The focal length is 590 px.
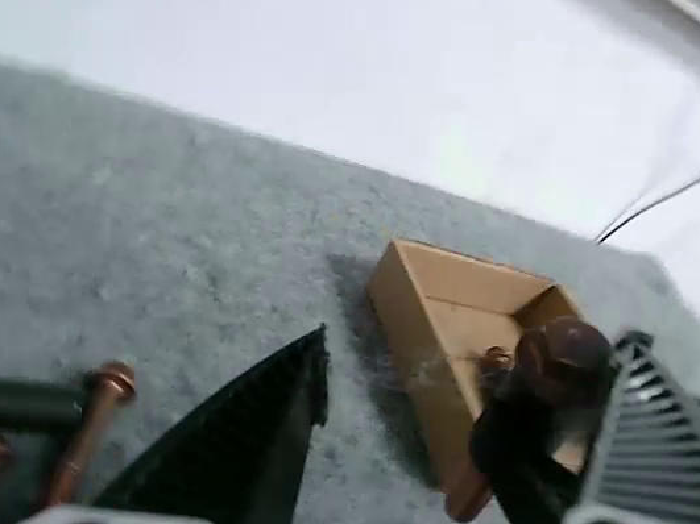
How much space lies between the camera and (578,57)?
1.774ft

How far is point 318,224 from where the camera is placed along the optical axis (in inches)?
16.74

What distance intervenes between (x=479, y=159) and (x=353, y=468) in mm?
391

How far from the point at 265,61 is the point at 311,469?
31.6 cm

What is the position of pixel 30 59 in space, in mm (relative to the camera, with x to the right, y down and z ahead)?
(-217, -137, 404)

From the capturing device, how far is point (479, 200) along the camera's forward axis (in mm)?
623

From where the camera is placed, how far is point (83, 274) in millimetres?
283

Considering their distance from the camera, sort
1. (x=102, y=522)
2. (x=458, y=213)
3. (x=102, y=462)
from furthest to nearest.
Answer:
(x=458, y=213) > (x=102, y=462) > (x=102, y=522)

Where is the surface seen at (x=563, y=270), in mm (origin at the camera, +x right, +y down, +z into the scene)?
(211, 9, 591)

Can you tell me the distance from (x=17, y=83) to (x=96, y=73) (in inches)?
2.26

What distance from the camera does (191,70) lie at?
44.2 centimetres

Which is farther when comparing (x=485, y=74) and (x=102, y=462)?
(x=485, y=74)

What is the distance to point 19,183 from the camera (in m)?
0.310

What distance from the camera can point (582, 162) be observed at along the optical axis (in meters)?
0.632

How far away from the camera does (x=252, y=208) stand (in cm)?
40.0

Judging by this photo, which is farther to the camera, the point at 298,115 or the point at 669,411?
the point at 298,115

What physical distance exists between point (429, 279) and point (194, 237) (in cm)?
15.9

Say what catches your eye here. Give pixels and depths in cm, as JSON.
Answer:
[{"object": "loose sleeve", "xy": [16, 404], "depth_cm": 20.5}, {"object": "cardboard box", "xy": [431, 328], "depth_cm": 32.1}]
